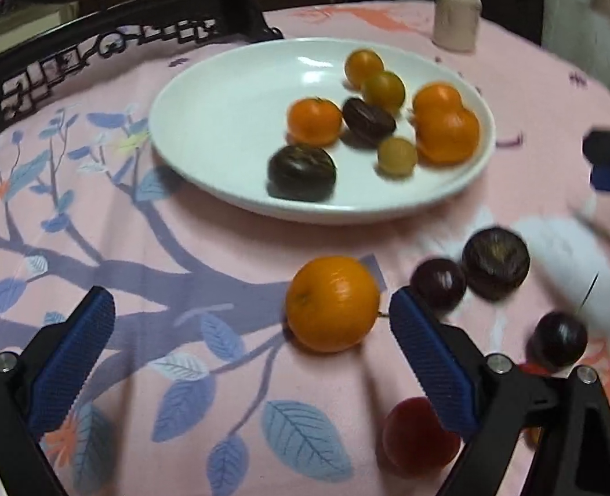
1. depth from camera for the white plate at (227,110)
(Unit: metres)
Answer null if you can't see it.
Around 0.276 m.
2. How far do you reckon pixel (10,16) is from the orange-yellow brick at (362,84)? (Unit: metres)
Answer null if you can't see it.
null
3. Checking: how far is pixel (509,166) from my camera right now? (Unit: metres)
Roughly 0.242 m from the viewpoint.
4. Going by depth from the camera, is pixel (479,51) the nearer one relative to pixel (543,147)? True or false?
False.
